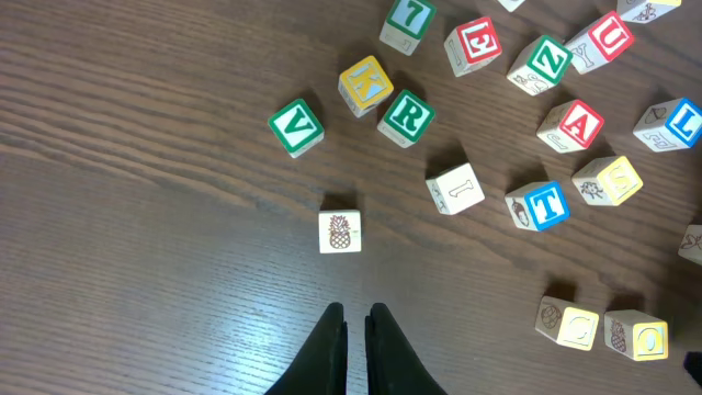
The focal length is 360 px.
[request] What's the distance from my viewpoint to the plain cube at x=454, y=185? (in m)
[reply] The camera is separated from the plain cube at x=454, y=185 by 0.265 m.
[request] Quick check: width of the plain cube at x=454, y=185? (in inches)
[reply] The estimated width of the plain cube at x=454, y=185 is 1.4 in.
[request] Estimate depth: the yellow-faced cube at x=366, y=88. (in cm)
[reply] Along the camera's viewing axis, the yellow-faced cube at x=366, y=88 is 25.8 cm out.
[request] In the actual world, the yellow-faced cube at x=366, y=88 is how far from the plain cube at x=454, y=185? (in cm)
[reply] The distance of the yellow-faced cube at x=366, y=88 from the plain cube at x=454, y=185 is about 9.7 cm.
